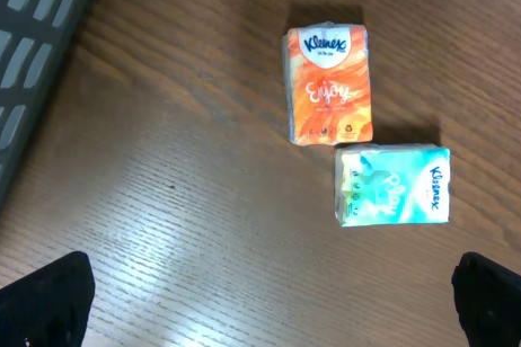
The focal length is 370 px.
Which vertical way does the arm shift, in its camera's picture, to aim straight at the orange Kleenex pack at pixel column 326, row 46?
up
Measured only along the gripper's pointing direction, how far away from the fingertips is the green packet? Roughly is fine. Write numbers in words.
five inches
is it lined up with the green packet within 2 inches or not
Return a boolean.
false
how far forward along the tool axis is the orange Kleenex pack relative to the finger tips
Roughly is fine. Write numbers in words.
six inches
